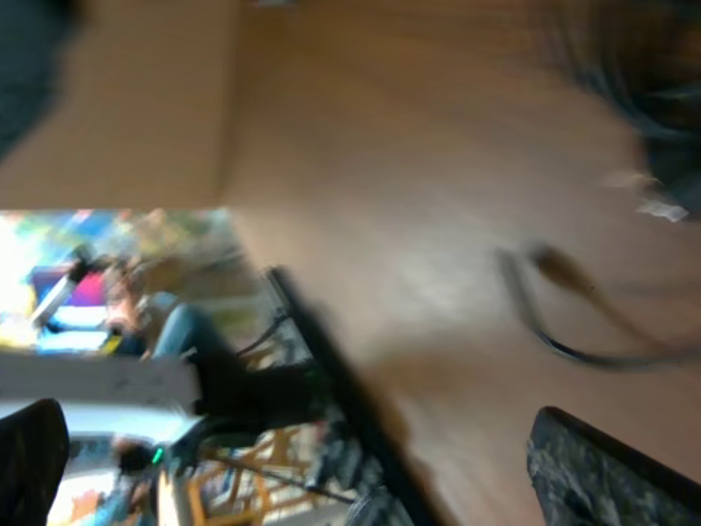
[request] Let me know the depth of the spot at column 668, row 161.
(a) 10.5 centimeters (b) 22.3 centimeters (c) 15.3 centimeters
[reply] (b) 22.3 centimeters
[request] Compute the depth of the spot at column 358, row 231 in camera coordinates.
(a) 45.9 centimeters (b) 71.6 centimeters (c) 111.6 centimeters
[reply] (a) 45.9 centimeters
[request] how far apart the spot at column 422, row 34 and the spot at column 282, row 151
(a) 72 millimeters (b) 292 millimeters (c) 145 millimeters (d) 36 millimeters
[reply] (b) 292 millimeters
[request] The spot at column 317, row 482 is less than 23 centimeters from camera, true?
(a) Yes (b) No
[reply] (b) No
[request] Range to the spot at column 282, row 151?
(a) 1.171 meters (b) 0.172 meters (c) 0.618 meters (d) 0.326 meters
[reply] (c) 0.618 meters
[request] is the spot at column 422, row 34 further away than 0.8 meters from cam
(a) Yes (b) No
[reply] (b) No
